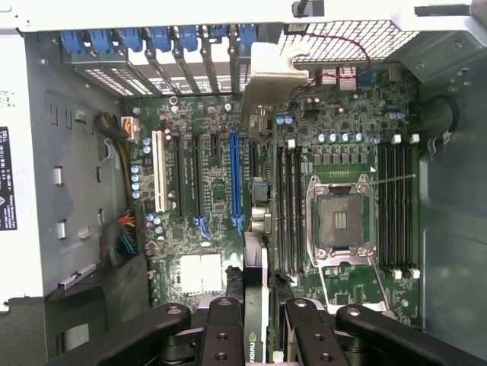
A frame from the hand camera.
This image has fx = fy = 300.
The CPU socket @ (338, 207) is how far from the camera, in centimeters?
33.3 cm
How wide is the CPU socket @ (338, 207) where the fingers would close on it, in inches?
3.0 in
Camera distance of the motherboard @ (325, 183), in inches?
13.1 in
